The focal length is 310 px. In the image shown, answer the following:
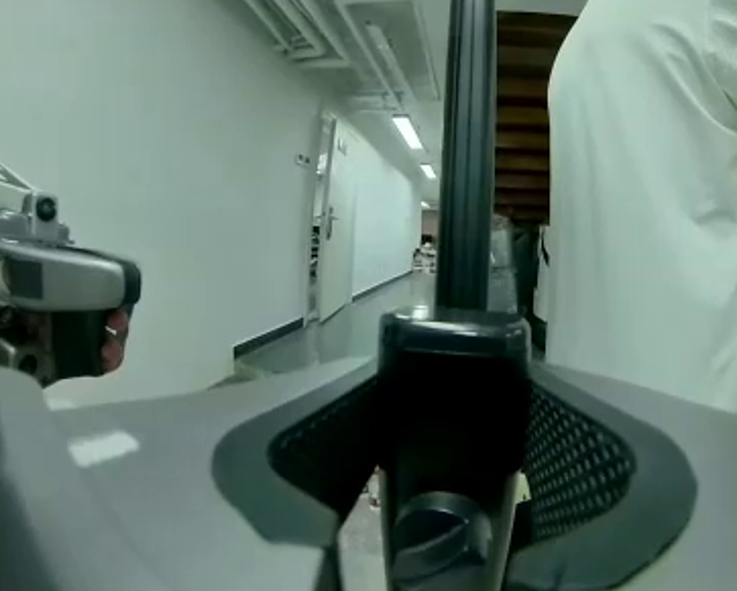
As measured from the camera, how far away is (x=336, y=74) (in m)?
2.713

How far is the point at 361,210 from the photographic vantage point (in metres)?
3.972

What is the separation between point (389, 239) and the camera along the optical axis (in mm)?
4217

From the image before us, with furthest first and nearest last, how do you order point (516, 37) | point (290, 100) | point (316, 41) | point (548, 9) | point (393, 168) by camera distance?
point (393, 168) → point (290, 100) → point (316, 41) → point (516, 37) → point (548, 9)

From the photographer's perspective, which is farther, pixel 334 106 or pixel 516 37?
pixel 334 106

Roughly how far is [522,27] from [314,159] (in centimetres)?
227.5

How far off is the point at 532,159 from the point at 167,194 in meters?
3.219

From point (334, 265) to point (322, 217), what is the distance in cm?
65.6

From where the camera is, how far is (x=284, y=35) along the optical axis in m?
1.859

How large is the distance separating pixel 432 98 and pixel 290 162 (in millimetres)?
1747

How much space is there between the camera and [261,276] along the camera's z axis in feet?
8.607

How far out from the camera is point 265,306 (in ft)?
8.986

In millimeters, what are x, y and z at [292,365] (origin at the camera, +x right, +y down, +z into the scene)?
(-613, 567, 2591)

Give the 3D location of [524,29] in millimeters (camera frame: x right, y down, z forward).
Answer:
(1029, -1870, 1445)

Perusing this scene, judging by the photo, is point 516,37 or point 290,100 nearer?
point 516,37

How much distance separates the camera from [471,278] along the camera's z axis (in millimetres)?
111

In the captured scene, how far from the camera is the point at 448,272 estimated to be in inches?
4.44

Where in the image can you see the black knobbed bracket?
(455, 390)
